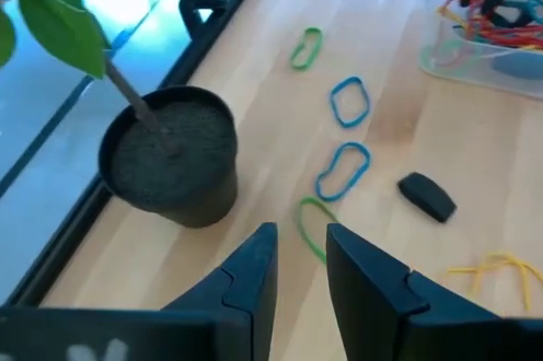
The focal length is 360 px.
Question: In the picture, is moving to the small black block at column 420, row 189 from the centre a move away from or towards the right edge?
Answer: Towards.

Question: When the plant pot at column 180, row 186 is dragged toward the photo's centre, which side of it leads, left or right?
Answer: Right.

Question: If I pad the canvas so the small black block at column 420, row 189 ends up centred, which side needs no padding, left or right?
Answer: Left.

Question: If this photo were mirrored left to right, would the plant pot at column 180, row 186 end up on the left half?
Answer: No.

